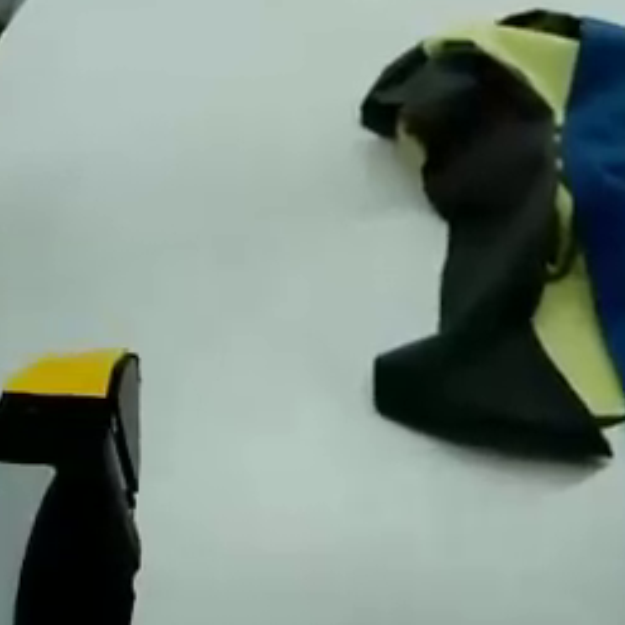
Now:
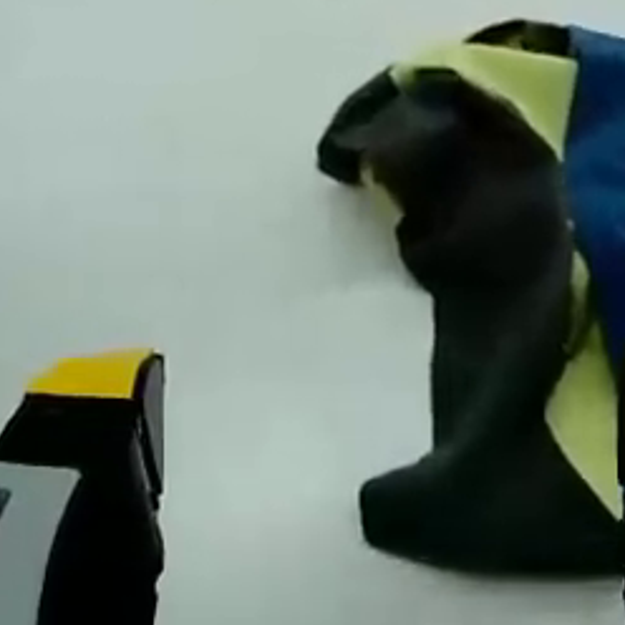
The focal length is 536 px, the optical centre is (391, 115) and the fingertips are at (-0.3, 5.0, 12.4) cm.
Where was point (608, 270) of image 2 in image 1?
[592, 208]
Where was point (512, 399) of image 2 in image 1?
[501, 294]
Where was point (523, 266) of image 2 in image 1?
[519, 196]
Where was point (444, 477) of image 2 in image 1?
[442, 351]
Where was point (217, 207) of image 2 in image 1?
[270, 153]
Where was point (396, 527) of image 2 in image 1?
[401, 398]
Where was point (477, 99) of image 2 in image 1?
[493, 68]
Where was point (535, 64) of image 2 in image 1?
[545, 42]
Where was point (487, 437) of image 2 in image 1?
[480, 329]
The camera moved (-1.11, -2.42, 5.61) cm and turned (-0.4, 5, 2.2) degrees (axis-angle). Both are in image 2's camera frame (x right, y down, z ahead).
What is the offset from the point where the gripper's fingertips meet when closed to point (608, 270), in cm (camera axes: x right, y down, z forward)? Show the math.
Match in image 1: (592, 208)
Lens distortion: too large to triangulate
Depth ≈ 19.3 cm
Right of the camera ≈ 8.6 cm
Down from the camera ≈ 6.1 cm
Offset = (right, down, depth) - fingertips = (8.6, 6.1, 19.3) - (-0.3, 5.0, 12.4) = (8.9, 1.1, 6.9) cm
Would closing now pinch that exact spot? no
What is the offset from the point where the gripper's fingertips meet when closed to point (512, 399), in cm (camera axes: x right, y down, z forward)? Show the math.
Match in image 1: (501, 294)
Lens distortion: too large to triangulate
Depth ≈ 15.9 cm
Right of the camera ≈ 4.1 cm
Down from the camera ≈ 9.5 cm
Offset = (right, down, depth) - fingertips = (4.1, 9.5, 15.9) - (-0.3, 5.0, 12.4) = (4.4, 4.5, 3.5) cm
Would closing now pinch that exact spot? no
